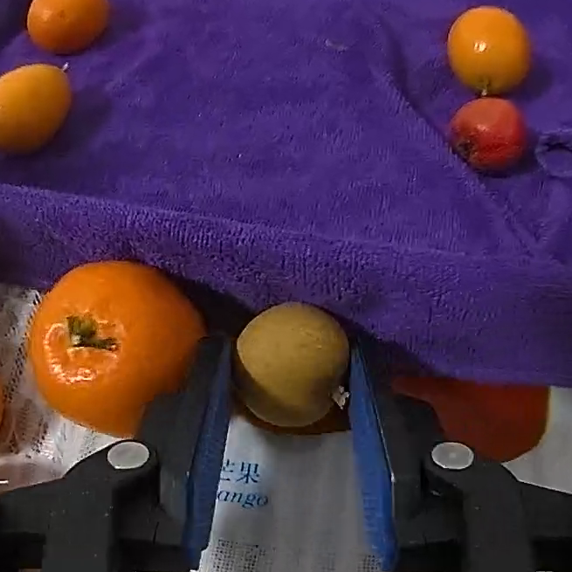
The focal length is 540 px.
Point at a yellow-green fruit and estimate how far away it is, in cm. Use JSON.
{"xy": [291, 366], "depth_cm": 10.8}
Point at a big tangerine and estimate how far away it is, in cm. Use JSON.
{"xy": [106, 348], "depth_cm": 10.4}
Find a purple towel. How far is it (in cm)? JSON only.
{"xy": [280, 148], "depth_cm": 17.9}
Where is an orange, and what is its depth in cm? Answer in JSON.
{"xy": [487, 49], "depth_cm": 16.9}
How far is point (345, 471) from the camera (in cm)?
11.5
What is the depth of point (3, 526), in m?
0.061
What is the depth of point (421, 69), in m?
0.194
